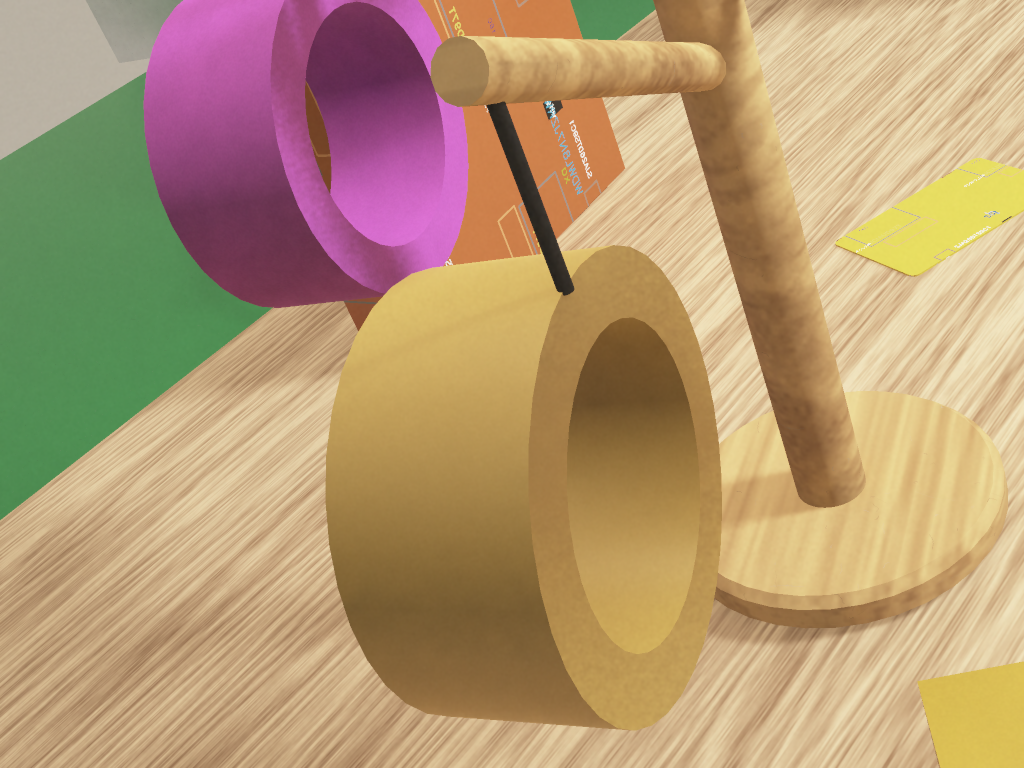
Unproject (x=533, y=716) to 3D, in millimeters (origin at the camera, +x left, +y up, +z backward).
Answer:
(-5, -72, -273)

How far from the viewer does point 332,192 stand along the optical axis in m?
0.452

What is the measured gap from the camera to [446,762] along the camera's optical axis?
40.0cm

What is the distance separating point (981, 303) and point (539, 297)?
0.300m

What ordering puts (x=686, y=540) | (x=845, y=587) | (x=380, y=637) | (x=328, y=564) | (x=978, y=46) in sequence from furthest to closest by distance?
(x=978, y=46) → (x=328, y=564) → (x=845, y=587) → (x=686, y=540) → (x=380, y=637)

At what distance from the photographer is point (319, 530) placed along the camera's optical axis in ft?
1.738

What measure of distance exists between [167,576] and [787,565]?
275 millimetres

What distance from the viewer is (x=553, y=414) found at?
0.252 meters

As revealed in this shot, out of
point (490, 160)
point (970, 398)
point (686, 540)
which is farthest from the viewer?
point (490, 160)

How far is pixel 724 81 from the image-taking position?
1.102 ft

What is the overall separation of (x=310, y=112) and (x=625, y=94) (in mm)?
294

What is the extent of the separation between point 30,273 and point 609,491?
11.466 feet

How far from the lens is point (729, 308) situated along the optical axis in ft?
1.840

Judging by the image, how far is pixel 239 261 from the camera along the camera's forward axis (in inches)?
15.10

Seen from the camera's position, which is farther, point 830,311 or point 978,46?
point 978,46

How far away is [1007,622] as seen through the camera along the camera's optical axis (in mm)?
369

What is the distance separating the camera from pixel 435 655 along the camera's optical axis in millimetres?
263

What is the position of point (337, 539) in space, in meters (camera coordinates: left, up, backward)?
(0.036, -0.032, -0.263)

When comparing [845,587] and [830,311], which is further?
[830,311]

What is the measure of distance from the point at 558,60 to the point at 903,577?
208mm

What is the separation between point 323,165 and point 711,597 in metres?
0.321

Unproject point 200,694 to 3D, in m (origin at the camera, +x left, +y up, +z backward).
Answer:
(0.115, -0.115, -0.469)
